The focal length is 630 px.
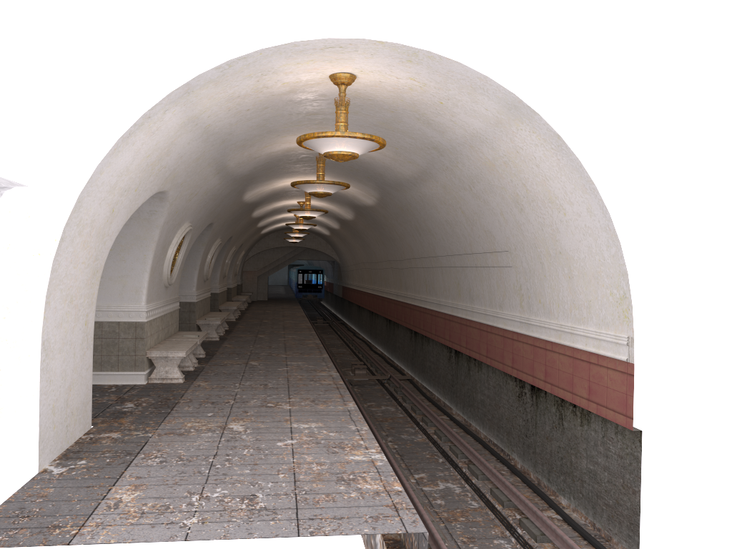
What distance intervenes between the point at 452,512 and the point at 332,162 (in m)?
7.32

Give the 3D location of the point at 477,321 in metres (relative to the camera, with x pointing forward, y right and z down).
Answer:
(11.22, 1.98, 0.83)

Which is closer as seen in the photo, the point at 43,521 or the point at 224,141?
the point at 43,521

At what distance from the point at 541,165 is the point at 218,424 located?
15.5 feet

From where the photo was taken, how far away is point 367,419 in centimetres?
1130

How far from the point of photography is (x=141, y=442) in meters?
6.62

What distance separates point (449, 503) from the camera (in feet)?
26.8

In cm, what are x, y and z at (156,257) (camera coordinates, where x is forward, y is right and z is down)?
(1008, -333, -27)

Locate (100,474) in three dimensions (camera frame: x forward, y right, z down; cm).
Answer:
(558, -234, 176)

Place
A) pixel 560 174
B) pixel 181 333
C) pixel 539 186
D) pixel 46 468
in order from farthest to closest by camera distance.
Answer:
pixel 181 333 → pixel 539 186 → pixel 560 174 → pixel 46 468

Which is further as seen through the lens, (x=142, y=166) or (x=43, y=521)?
(x=142, y=166)

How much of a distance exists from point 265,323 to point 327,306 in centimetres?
2623

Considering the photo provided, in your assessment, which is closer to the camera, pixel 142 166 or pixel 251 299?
pixel 142 166

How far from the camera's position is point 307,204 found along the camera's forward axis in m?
15.5

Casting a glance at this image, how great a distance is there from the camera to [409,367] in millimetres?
17647

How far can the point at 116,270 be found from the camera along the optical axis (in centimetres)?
978

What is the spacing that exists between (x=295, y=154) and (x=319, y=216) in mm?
12919

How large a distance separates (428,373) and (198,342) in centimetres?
601

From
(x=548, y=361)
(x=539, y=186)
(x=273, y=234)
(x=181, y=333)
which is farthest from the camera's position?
(x=273, y=234)

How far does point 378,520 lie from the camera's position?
4.68 metres

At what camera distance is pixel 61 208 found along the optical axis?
299 inches

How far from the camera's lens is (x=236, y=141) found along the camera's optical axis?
9043 millimetres

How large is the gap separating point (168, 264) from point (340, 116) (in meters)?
5.29
